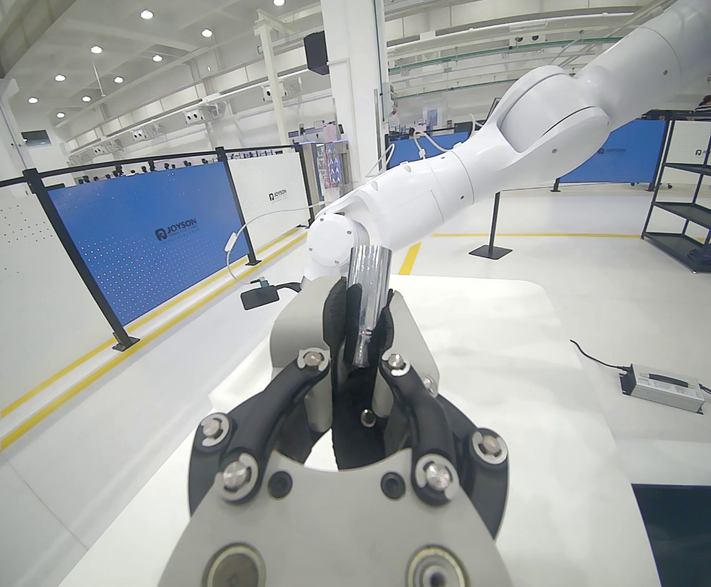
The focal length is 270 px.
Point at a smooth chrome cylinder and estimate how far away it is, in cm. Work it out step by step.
Location: (369, 272)
Endpoints: (360, 367), (371, 245)
Span in the image = √((371 - 360)² + (367 - 245)²) = 122 px
True span ≈ 5.5 cm
Distance from the camera = focal length · true span / span in the image = 270 · 5.5 / 122 = 12.2 cm
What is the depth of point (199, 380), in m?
1.448
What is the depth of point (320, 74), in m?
4.581
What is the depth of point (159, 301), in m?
2.099
